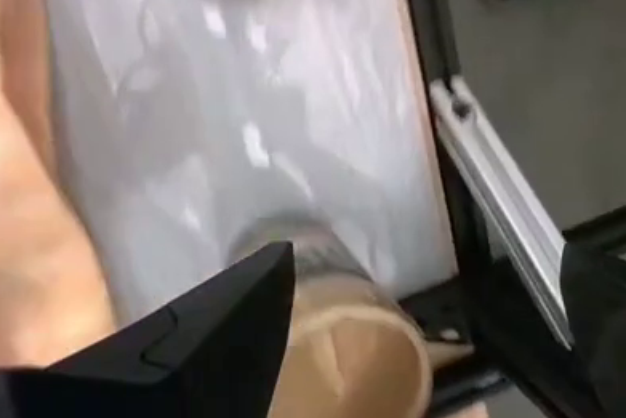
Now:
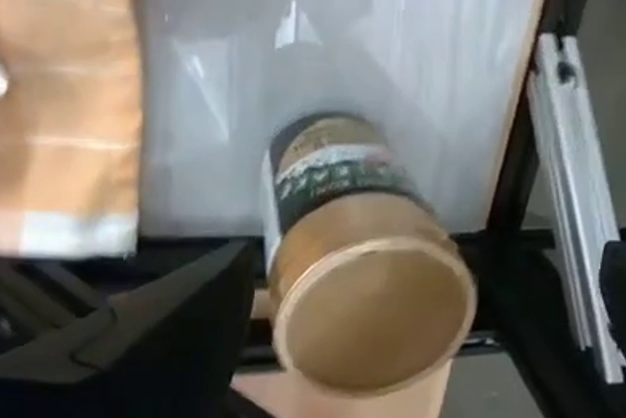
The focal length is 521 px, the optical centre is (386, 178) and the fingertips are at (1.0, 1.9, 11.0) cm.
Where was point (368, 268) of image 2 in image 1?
[315, 350]
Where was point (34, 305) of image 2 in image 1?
out of view
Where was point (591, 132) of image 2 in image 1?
[504, 153]
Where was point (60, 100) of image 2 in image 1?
[30, 301]
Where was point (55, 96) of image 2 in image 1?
[25, 300]
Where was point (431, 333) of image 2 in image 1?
[388, 399]
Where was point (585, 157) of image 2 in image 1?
[507, 178]
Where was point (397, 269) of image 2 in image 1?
[338, 342]
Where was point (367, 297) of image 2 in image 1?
[325, 375]
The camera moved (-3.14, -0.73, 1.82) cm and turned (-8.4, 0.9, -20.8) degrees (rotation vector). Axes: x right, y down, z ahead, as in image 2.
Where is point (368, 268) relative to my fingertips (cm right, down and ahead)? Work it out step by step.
Match in image 1: (315, 350)
Lens distortion: small
Corrected for the turn = (315, 350) rotated by (8.4, -0.9, 20.8) degrees = (268, 234)
Shift in x = 268 - 368 = -100 px
Pixels from centre = 268 - 386 = -118 px
Depth = (focal length · move right - pixels from centre · move ahead) / shift = (521 · (-3.14) - (-118) · 1.82) / (-100) = (-1635.94 - (-214.76)) / (-100) = -1421.18 / (-100) = 14.2 cm
Right of the camera = (x - centre x) · depth / focal length = (368 - 386) · 14.2 / 521 = -0.5 cm
Down from the camera = (y - centre y) · depth / focal length = (268 - 178) · 14.2 / 521 = 2.5 cm
From the fingertips = (right, down, depth) - fingertips = (-0.5, 2.5, 14.2) - (1.0, 1.9, 11.0) = (-1.5, 0.6, 3.2) cm
Would closing now pinch that exact spot? no
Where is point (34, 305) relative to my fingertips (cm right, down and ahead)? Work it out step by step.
Match in image 1: out of view, so can't triangulate
Estimated depth ≈ 19.1 cm
Right of the camera ≈ -13.1 cm
Down from the camera ≈ 4.7 cm
From the fingertips = (right, down, depth) - fingertips = (-13.1, 4.7, 19.1) - (1.0, 1.9, 11.0) = (-14.1, 2.8, 8.1) cm
Would closing now pinch that exact spot? no
